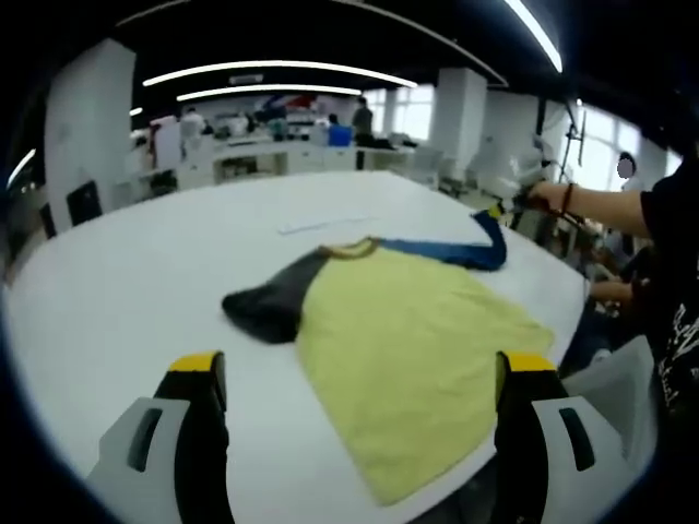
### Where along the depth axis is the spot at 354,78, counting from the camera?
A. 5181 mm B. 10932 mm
A.

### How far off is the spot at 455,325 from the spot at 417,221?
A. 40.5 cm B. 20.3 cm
A.

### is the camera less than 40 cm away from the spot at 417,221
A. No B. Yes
A.

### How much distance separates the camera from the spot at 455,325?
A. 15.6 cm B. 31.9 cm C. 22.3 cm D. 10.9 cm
B.

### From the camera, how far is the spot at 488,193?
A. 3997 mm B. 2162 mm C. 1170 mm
A.

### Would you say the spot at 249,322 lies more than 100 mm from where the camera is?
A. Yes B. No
A.

